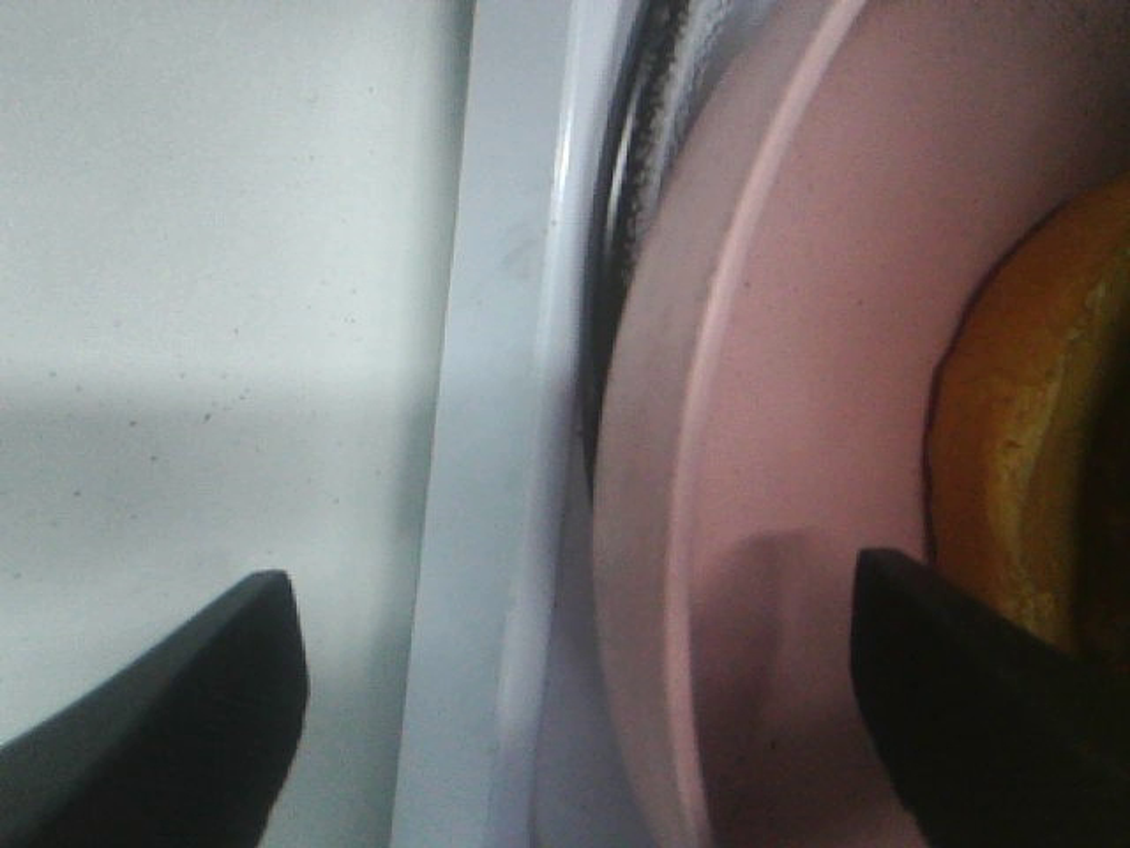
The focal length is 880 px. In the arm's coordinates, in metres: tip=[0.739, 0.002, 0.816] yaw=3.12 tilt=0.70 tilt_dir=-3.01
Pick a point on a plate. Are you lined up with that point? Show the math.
Plate: at (795, 444)
Spot straight below the gripper: (493, 576)
Gap right in the picture ≈ 0.045 m
Gap up in the picture ≈ 0.017 m
Picture right, in the arm's axes = (cos(yaw), sin(yaw)) = (cos(3.12), sin(3.12)) = (-1.000, 0.022)
Picture up, in the arm's axes = (-sin(yaw), cos(yaw)) = (-0.022, -1.000)
Move = gap right × picture right + gap up × picture up = 0.045 × (-1.000, 0.022) + 0.017 × (-0.022, -1.000) = (-0.045, -0.016) m
New position = tip + move = (0.739, 0.002) + (-0.045, -0.016) = (0.694, -0.014) m
Distance to move = √((-0.045)² + (-0.016)²) = 0.048 m
Lined up (within 0.02 m)? 0.048 ≥ 0.02, so no
